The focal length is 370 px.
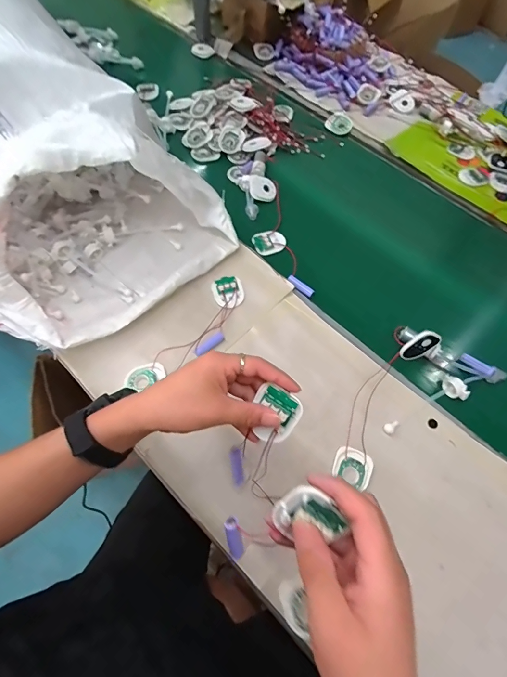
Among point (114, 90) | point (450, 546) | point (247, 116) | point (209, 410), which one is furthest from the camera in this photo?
point (247, 116)

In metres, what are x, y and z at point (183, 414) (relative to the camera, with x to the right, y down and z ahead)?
(-0.063, 0.069, 0.334)

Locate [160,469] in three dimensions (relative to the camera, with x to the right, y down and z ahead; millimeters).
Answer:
(-123, 173, 490)

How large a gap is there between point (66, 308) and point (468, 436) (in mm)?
631

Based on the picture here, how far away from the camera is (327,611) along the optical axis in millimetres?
227

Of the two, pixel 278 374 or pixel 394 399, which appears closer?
pixel 278 374

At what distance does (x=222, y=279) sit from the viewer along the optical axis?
624 mm

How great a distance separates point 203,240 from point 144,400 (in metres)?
0.395

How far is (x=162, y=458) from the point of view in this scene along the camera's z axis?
1.621 ft

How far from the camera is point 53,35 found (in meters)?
0.508

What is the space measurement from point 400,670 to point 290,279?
1.668 feet

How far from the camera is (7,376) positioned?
1.710m

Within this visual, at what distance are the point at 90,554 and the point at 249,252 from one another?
570 mm

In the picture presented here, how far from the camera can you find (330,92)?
91.1 cm

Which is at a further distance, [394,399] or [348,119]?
[348,119]

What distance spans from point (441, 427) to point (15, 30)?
2.557 ft

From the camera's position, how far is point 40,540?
0.567 metres

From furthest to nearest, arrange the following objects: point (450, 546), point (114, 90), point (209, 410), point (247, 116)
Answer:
point (247, 116), point (114, 90), point (450, 546), point (209, 410)

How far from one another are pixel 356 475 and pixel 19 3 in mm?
825

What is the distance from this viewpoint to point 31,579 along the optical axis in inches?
22.31

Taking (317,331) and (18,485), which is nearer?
(18,485)

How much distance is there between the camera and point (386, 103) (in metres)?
0.901

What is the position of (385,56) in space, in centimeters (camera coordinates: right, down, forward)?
(35.6, -76.0, 100.4)
